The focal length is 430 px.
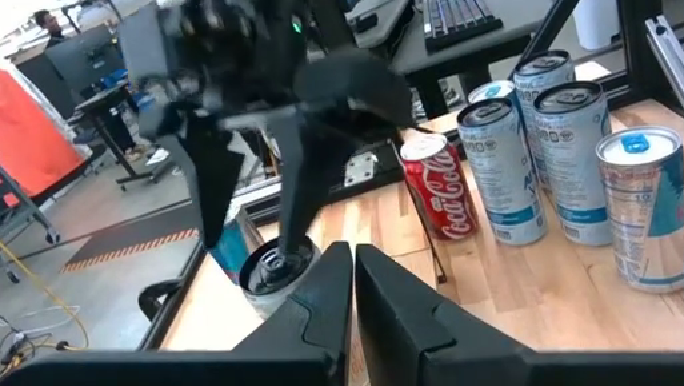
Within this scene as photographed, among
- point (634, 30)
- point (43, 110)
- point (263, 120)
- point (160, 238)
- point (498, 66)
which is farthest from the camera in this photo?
point (43, 110)

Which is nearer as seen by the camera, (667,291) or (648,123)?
(667,291)

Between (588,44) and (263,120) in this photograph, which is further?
(588,44)

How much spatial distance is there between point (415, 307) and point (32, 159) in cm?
611.3

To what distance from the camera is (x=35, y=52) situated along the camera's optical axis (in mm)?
4833

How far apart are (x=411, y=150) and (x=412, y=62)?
513 millimetres

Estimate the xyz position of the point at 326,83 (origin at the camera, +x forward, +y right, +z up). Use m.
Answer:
(0.197, -0.008, 0.050)

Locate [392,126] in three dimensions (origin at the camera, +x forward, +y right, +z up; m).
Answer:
(0.230, 0.026, 0.035)

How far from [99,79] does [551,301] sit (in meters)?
4.401

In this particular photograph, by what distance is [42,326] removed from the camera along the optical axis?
2761 millimetres

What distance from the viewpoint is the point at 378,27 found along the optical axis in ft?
3.394

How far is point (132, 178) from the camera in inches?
177.60

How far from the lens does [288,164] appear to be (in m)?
0.225

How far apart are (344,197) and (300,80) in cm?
52.7

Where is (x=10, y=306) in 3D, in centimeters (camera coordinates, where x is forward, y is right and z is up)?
(322.0, -261.9, -89.6)

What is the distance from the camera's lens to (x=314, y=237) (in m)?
0.674

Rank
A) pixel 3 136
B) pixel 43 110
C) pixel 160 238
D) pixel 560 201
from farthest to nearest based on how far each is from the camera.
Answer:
pixel 43 110 → pixel 3 136 → pixel 160 238 → pixel 560 201

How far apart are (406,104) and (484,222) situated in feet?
1.161

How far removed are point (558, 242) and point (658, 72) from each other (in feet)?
0.955

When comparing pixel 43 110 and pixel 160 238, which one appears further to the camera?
pixel 43 110

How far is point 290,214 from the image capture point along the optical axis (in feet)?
0.745

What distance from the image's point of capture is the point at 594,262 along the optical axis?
0.430m

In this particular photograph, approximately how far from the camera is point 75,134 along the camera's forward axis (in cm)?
544.9
